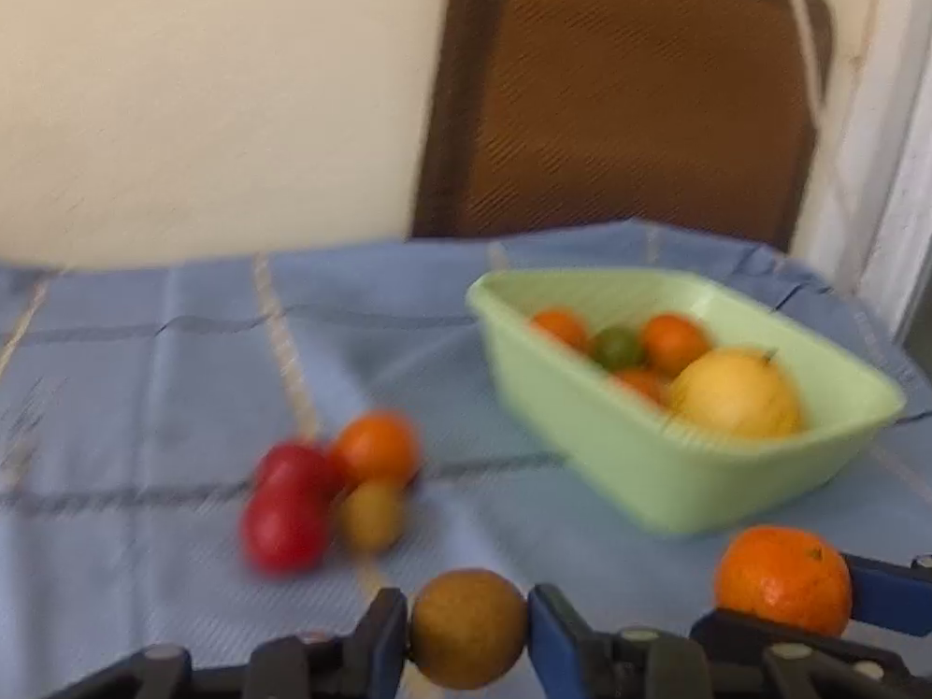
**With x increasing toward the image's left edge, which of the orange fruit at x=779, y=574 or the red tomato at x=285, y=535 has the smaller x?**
the orange fruit

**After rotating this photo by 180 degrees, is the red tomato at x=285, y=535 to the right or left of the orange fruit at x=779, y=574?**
right

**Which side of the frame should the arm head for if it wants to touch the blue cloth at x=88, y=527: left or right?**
left

